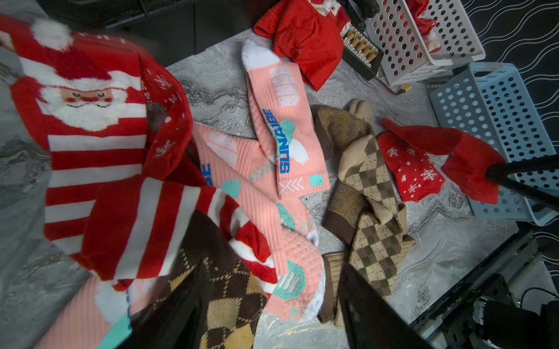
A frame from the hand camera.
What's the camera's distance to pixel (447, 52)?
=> Its depth is about 18.0 in.
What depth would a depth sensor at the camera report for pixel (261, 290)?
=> It's roughly 6.9 in from the lens.
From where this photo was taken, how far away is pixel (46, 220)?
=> About 6.8 in.
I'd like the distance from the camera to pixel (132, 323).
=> Roughly 6.9 in.
